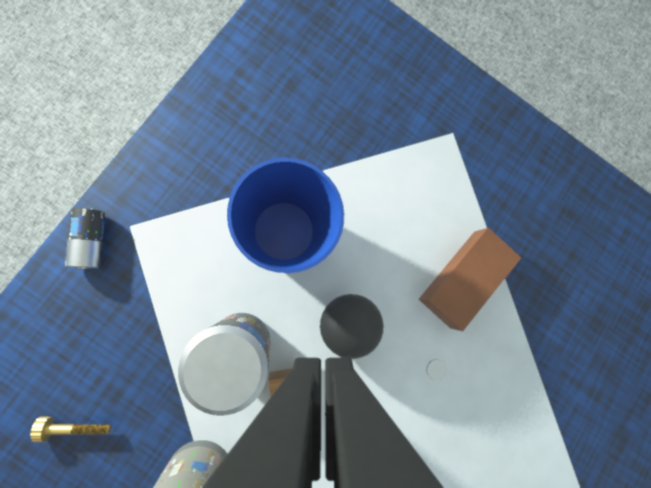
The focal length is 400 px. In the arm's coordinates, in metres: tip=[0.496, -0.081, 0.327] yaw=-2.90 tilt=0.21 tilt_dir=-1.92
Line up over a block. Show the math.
Block: at (469, 279)
Going straight down, the gripper lands at: (290, 319)
Gap right in the image: about 0.166 m
Gap up in the image: about 0.038 m
Image right, in the arm's axes = (cos(yaw), sin(yaw)) = (cos(-2.90), sin(-2.90)) = (-0.971, -0.239)
Image up, in the arm's axes = (-sin(yaw), cos(yaw)) = (0.239, -0.971)
Move = gap right * image right + gap up * image up = 0.166 * (-0.971, -0.239) + 0.038 * (0.239, -0.971) = (-0.152, -0.077) m
Target = tip + move = (0.496, -0.081) + (-0.152, -0.077) = (0.344, -0.158) m
Distance to move = sqrt((-0.152)^2 + (-0.077)^2) = 0.170 m
Already lined up (within 0.02 m)? 0.170 >= 0.02, so no
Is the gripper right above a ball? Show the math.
Ball: at (351, 326)
Going straight down, the gripper lands at: (290, 319)
Gap right in the image: about 0.048 m
Gap up in the image: about -0.002 m
Image right, in the arm's axes = (cos(yaw), sin(yaw)) = (cos(-2.90), sin(-2.90)) = (-0.971, -0.239)
Image up, in the arm's axes = (-sin(yaw), cos(yaw)) = (0.239, -0.971)
Move = gap right * image right + gap up * image up = 0.048 * (-0.971, -0.239) + (-0.002) * (0.239, -0.971) = (-0.047, -0.010) m
Target = tip + move = (0.496, -0.081) + (-0.047, -0.010) = (0.449, -0.091) m
Distance to move = sqrt((-0.047)^2 + (-0.010)^2) = 0.048 m
Lined up (within 0.02 m)? 0.048 >= 0.02, so no
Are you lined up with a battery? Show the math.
Battery: at (84, 238)
Going straight down, the gripper lands at: (290, 319)
Gap right in the image: about -0.175 m
Gap up in the image: about 0.072 m
Image right, in the arm's axes = (cos(yaw), sin(yaw)) = (cos(-2.90), sin(-2.90)) = (-0.971, -0.239)
Image up, in the arm's axes = (-sin(yaw), cos(yaw)) = (0.239, -0.971)
Move = gap right * image right + gap up * image up = -0.175 * (-0.971, -0.239) + 0.072 * (0.239, -0.971) = (0.187, -0.028) m
Target = tip + move = (0.496, -0.081) + (0.187, -0.028) = (0.683, -0.109) m
Distance to move = sqrt(0.187^2 + (-0.028)^2) = 0.189 m
Lined up (within 0.02 m)? 0.189 >= 0.02, so no
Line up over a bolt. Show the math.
Bolt: at (50, 428)
Going straight down, the gripper lands at: (290, 319)
Gap right in the image: about -0.197 m
Gap up in the image: about -0.085 m
Image right, in the arm's axes = (cos(yaw), sin(yaw)) = (cos(-2.90), sin(-2.90)) = (-0.971, -0.239)
Image up, in the arm's axes = (-sin(yaw), cos(yaw)) = (0.239, -0.971)
Move = gap right * image right + gap up * image up = -0.197 * (-0.971, -0.239) + (-0.085) * (0.239, -0.971) = (0.171, 0.130) m
Target = tip + move = (0.496, -0.081) + (0.171, 0.130) = (0.667, 0.049) m
Distance to move = sqrt(0.171^2 + 0.130^2) = 0.215 m
Already lined up (within 0.02 m)? 0.215 >= 0.02, so no
